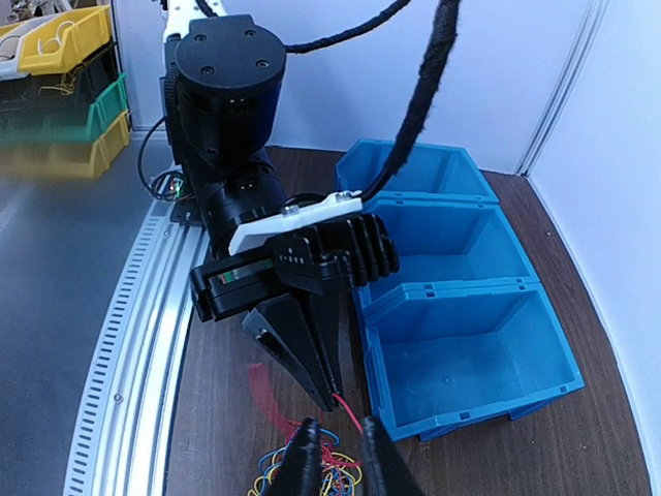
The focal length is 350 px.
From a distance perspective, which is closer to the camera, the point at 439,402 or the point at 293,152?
the point at 439,402

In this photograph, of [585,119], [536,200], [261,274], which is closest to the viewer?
[261,274]

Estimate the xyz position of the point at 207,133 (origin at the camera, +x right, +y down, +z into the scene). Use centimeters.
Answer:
(-6.7, -5.8, 16.7)

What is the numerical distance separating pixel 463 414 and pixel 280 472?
0.956ft

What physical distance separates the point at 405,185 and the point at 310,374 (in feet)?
1.701

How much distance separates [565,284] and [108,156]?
94.9cm

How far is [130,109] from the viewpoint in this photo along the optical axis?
0.674 m

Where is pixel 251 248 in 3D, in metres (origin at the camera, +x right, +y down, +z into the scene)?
(-0.044, 0.001, 0.181)

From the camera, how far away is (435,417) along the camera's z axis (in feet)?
0.947

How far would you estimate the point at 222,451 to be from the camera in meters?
0.335

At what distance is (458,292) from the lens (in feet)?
1.268

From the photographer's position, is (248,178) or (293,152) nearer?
(248,178)

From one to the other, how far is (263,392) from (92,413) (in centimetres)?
22.5

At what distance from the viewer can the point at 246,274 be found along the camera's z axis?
17.5 centimetres

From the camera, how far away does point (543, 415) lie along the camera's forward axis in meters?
0.399

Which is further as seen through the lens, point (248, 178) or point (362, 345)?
point (362, 345)

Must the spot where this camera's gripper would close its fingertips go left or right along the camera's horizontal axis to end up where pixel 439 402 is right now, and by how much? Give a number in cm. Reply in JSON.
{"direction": "right", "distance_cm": 13.1}

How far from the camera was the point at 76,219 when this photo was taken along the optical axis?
0.516 m

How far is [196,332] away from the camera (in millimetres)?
429

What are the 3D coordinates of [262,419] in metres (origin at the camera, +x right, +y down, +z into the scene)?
(-0.085, 0.201, 0.369)

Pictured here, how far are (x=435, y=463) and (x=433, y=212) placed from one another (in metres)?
0.342

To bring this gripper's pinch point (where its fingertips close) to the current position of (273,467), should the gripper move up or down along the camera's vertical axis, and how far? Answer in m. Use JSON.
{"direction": "down", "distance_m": 0.190}

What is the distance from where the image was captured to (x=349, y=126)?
0.765 metres

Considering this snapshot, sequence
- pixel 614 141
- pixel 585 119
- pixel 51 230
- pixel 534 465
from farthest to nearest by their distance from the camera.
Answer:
pixel 585 119 → pixel 614 141 → pixel 51 230 → pixel 534 465

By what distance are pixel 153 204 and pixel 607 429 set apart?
0.856 meters

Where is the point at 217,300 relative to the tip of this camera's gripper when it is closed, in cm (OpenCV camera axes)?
(-6.0, -2.8, 7.4)

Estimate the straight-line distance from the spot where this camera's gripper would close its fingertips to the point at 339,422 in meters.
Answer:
0.325
